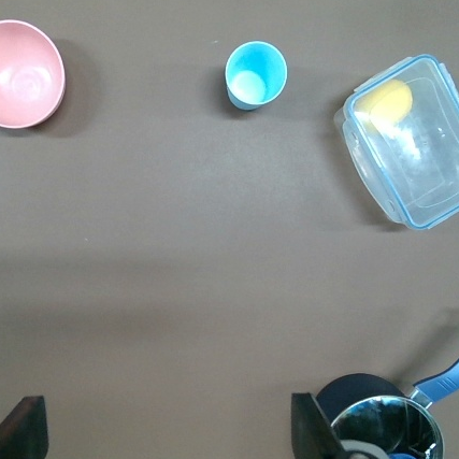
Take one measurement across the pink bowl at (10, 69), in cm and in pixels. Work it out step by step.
Actual size ≈ 13.3 cm
Opposite edges: (12, 20), (12, 127)
Apparent size = 127 - 20 = 107 px
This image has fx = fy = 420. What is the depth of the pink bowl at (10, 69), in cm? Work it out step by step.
Depth = focal length × actual size / apparent size = 420 × 13.3 / 107 = 52.2 cm
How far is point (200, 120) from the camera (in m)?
0.595
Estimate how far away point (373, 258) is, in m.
0.621
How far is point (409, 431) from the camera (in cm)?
60.6
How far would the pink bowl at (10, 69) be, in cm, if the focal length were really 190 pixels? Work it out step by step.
Depth = focal length × actual size / apparent size = 190 × 13.3 / 107 = 23.6 cm
